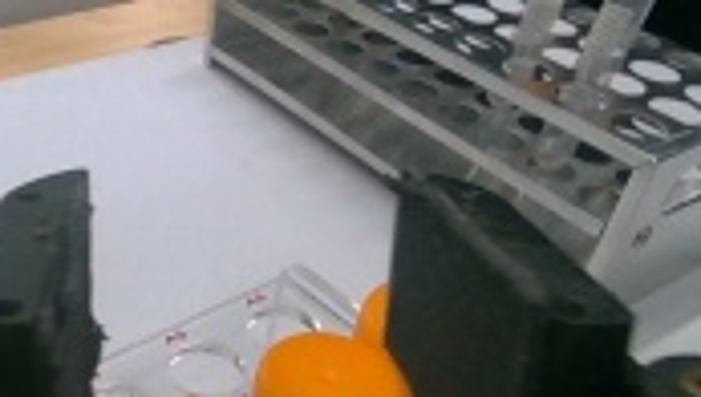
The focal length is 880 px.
The range from the camera to the surface at column 123, row 22 is 556 mm.
Seen from the camera, the surface at column 354, row 99 lies at a depth of 408 mm.
Measured from the camera, the surface at column 686, row 216 is 355 mm away.
Of the surface at column 208, row 54 and the surface at column 690, row 257, the camera is farther from the surface at column 208, row 54.
The distance between the lens and the surface at column 378, row 196 is 401 mm.
From where the picture was taken, the surface at column 646, row 257 is about 351 mm away.
distance from the surface at column 354, row 99 to the surface at column 378, row 196 is roughly 45 mm
